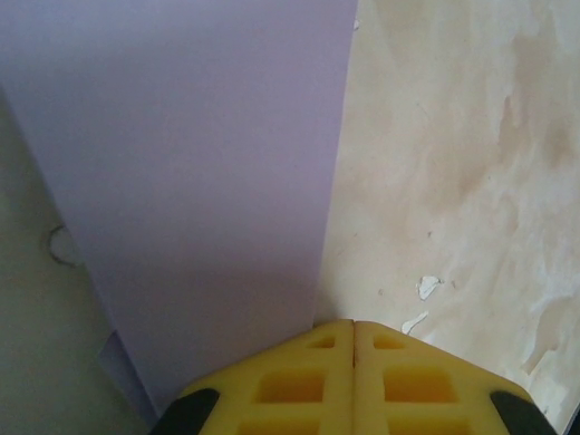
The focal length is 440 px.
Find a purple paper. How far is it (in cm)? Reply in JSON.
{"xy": [174, 51], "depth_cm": 6.0}
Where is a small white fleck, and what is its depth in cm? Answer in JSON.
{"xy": [413, 322], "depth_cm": 11.5}
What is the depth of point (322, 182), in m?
0.08
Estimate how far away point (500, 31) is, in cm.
12.3
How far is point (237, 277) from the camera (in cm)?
7.3
